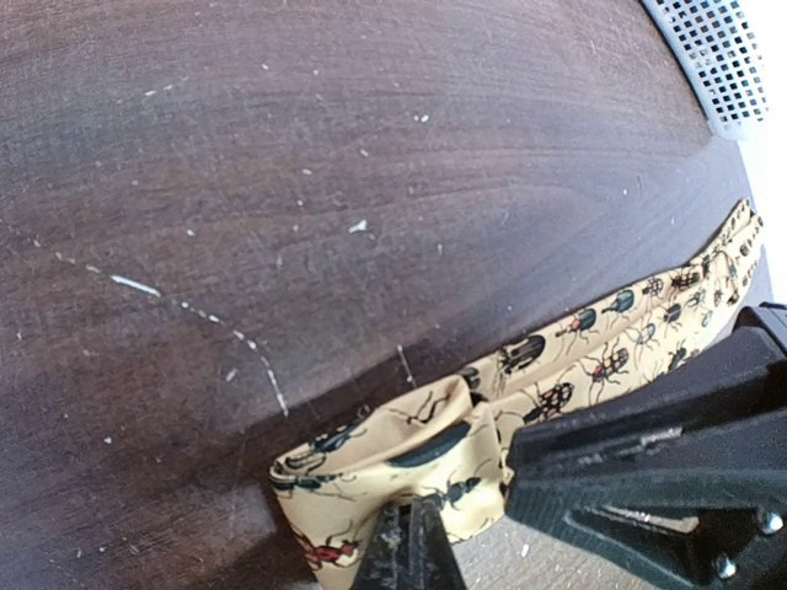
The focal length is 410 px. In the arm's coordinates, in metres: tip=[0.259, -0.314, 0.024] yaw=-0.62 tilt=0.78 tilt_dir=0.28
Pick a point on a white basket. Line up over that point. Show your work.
White basket: pixel (708, 33)
Where the gripper would land: (377, 500)
Gap right in the picture ~ 0.302 m
Gap up in the picture ~ 0.326 m
Picture right, in the arm's axes = (cos(yaw), sin(yaw)) = (cos(-0.62), sin(-0.62)) = (0.814, -0.581)
Picture up, in the arm's axes = (-sin(yaw), cos(yaw)) = (0.581, 0.814)
Move = gap right * picture right + gap up * picture up = 0.302 * (0.814, -0.581) + 0.326 * (0.581, 0.814) = (0.435, 0.090) m
Target = tip + move = (0.259, -0.314) + (0.435, 0.090) = (0.694, -0.224) m
Distance to move = sqrt(0.435**2 + 0.090**2) = 0.444 m
Already lined up (within 0.02 m)? 0.444 >= 0.02, so no
